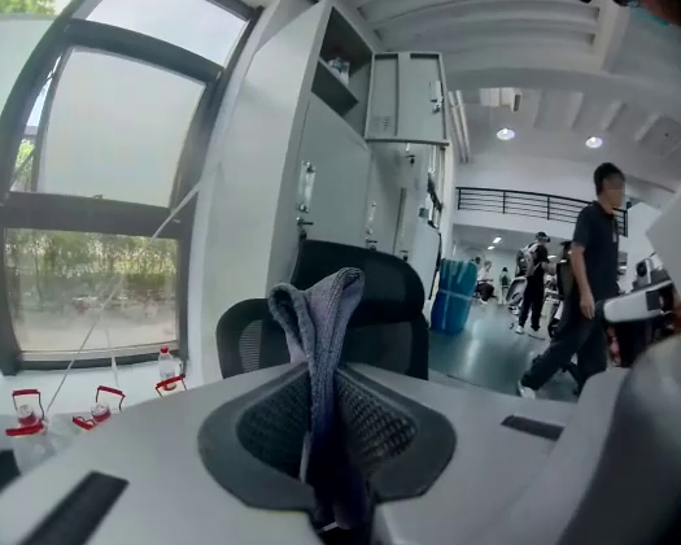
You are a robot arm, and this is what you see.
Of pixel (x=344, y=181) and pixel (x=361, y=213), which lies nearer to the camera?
Pixel (x=344, y=181).
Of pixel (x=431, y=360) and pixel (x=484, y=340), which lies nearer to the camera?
Pixel (x=431, y=360).
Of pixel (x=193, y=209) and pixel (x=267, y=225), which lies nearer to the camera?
Pixel (x=267, y=225).
